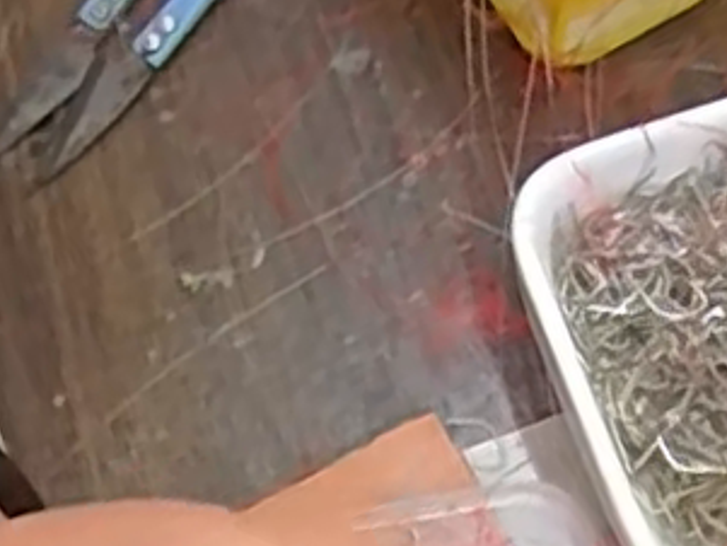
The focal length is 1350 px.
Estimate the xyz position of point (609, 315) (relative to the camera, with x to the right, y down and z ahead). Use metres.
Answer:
(0.044, 0.008, 0.241)

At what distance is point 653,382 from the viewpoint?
0.24 meters

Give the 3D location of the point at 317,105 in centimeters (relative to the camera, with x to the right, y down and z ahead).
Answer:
(-0.9, -3.4, 27.4)

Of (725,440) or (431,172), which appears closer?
(725,440)

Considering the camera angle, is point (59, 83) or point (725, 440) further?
point (59, 83)

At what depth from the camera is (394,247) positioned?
0.862 feet

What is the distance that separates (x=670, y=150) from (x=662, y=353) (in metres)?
0.04

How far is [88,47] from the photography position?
27.7 centimetres

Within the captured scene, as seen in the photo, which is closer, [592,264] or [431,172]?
[592,264]

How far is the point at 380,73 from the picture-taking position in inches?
10.86

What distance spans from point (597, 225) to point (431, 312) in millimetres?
36

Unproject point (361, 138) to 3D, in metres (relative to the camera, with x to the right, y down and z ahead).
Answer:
(0.000, -0.027, 0.271)

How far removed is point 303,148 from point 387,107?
0.02 meters

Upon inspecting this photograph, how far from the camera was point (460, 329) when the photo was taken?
256mm

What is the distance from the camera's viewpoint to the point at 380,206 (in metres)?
0.27

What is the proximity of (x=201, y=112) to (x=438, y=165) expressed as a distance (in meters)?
0.05

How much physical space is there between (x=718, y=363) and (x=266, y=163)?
0.10 metres

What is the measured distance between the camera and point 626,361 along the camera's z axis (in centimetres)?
23.9

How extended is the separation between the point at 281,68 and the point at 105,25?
0.04m

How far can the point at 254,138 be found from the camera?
273 mm

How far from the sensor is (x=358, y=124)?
272 mm
